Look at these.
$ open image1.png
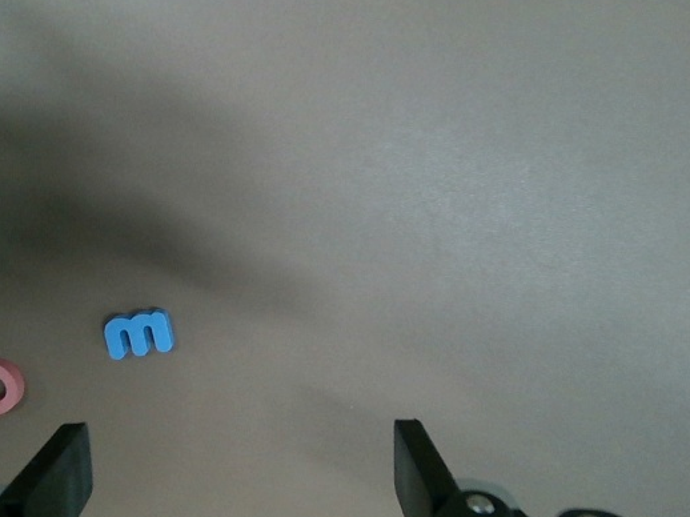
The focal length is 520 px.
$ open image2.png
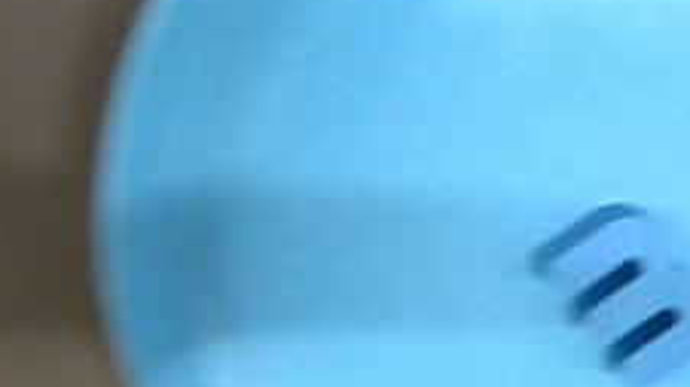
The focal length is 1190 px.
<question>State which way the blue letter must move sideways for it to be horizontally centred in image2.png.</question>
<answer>Left</answer>
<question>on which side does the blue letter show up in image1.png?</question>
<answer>Left</answer>
